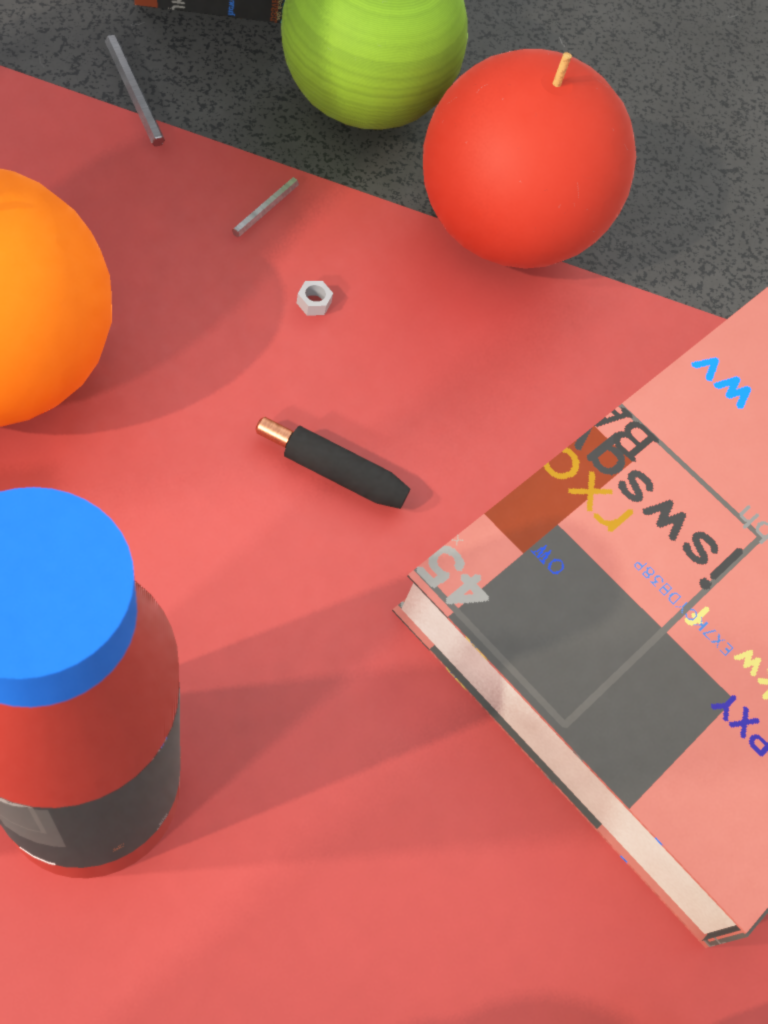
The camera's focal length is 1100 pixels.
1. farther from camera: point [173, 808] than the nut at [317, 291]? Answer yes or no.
No.
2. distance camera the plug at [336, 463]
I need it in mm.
Approx. 312 mm.
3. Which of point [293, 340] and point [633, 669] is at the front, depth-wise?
Point [633, 669].
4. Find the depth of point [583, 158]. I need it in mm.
Approx. 320 mm.
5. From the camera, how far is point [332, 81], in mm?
Approx. 353 mm.
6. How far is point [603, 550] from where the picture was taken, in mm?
Approx. 295 mm.
